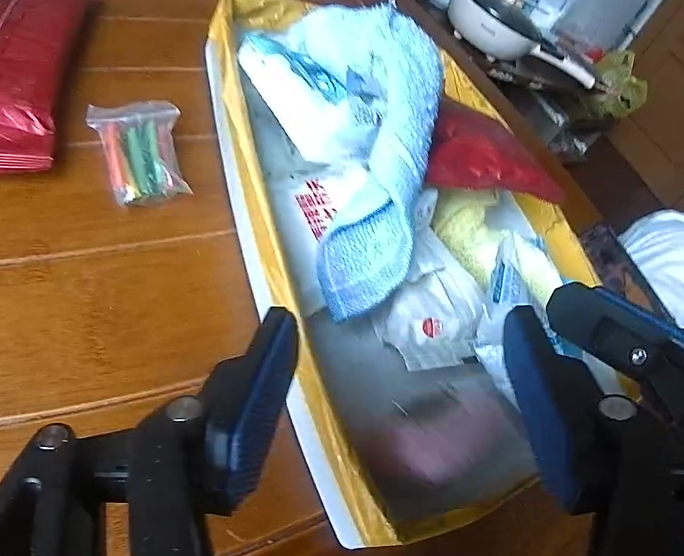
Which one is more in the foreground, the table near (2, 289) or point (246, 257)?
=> The table near (2, 289)
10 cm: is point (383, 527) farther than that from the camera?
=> Yes
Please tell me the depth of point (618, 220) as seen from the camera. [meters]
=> 1.946 m
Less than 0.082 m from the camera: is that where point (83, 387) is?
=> No
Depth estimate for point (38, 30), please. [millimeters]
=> 207 mm
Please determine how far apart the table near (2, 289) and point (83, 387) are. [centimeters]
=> 5.2 cm
